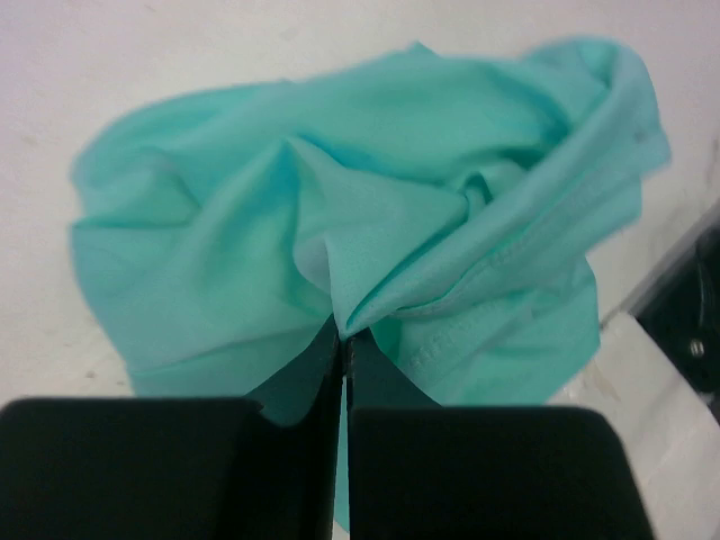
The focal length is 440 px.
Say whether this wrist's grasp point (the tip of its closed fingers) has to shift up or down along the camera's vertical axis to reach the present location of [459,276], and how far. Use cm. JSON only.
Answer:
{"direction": "up", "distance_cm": 2.3}

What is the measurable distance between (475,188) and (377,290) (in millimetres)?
69

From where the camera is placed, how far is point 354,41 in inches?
10.83

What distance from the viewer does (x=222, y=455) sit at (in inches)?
1.29

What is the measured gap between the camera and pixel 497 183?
173 millimetres

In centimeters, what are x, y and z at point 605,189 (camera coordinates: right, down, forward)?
(9.8, -3.4, 17.9)

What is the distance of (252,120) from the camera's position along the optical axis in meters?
0.18

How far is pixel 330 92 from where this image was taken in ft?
0.58

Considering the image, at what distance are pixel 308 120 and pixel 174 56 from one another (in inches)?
5.37

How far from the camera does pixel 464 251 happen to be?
0.489 feet

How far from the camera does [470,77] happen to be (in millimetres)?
174

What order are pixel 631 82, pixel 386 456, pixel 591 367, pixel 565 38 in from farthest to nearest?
pixel 565 38
pixel 591 367
pixel 631 82
pixel 386 456

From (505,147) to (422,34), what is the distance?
0.15 m

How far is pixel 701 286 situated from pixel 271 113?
0.29 metres

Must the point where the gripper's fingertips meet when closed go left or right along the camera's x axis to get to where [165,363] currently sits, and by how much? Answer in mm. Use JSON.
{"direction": "left", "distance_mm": 70}

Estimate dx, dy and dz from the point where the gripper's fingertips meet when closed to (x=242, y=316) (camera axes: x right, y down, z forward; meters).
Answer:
(-0.039, -0.008, 0.018)

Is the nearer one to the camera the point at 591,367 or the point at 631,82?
the point at 631,82

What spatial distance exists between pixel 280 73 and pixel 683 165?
0.28 meters

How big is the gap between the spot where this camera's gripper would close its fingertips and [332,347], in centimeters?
3.6

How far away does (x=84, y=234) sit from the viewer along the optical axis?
0.17 meters

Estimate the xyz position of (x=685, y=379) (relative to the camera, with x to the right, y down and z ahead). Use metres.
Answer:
(0.212, 0.071, 0.288)

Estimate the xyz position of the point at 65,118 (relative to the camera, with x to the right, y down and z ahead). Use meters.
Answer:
(-0.168, -0.086, 0.242)

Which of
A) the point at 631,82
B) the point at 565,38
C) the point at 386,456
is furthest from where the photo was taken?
the point at 565,38

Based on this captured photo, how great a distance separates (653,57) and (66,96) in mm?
385

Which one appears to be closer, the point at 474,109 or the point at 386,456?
the point at 386,456

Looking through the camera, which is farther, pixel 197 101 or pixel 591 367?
pixel 591 367

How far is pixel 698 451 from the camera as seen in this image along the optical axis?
285 mm
